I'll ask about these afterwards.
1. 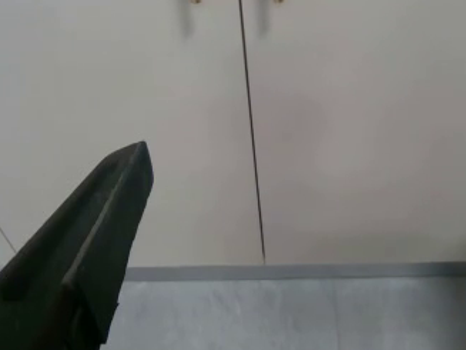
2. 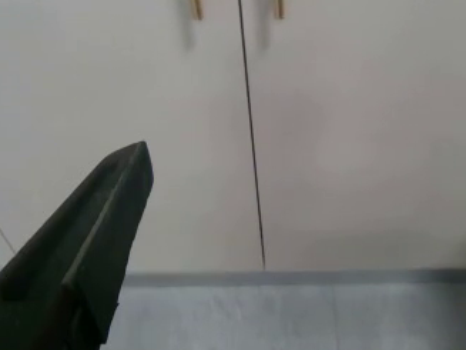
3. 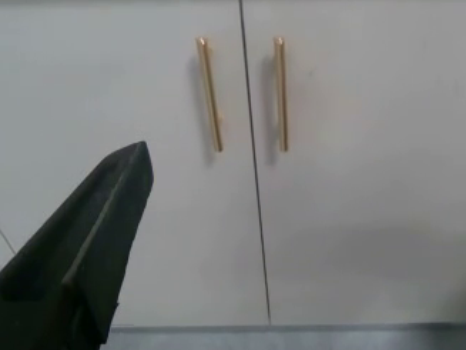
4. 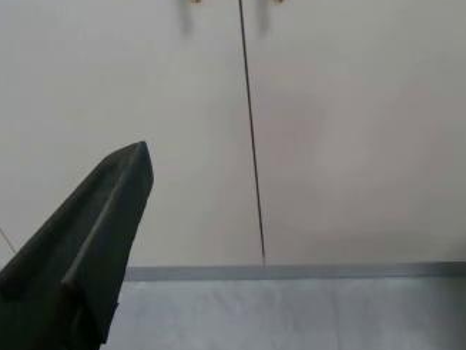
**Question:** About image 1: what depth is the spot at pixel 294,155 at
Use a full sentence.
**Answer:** The spot at pixel 294,155 appears at a camera distance of 619 millimetres.

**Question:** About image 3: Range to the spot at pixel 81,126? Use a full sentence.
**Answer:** The z-distance from the camera to the spot at pixel 81,126 is 612 millimetres.

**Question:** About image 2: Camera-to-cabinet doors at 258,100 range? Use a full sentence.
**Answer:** Relative to the camera, the cabinet doors at 258,100 sit at a depth of 565 millimetres.

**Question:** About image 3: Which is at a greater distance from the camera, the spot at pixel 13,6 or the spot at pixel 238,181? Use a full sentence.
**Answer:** Between the spot at pixel 13,6 and the spot at pixel 238,181, the object deeper in the scene is the spot at pixel 238,181.

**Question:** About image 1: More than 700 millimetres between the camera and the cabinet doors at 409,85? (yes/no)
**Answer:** No

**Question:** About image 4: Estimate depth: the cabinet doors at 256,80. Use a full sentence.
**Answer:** The camera's distance to the cabinet doors at 256,80 comes out to 550 millimetres.

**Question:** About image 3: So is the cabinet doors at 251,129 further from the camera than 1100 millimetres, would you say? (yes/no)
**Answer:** No

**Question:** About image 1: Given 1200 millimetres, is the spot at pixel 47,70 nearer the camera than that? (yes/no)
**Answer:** Yes

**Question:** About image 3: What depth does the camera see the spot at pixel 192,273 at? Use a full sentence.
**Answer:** Along the camera's viewing axis, the spot at pixel 192,273 is 793 millimetres out.

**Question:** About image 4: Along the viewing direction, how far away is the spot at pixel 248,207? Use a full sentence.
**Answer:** The z-distance from the camera to the spot at pixel 248,207 is 682 millimetres.

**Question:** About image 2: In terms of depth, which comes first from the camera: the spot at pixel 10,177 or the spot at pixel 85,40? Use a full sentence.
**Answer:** Depth-wise, of the spot at pixel 10,177 and the spot at pixel 85,40, the nearer is the spot at pixel 85,40.

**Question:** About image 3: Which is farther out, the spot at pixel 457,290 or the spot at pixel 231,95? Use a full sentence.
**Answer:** Between the spot at pixel 457,290 and the spot at pixel 231,95, the one lying at greater depth is the spot at pixel 457,290.

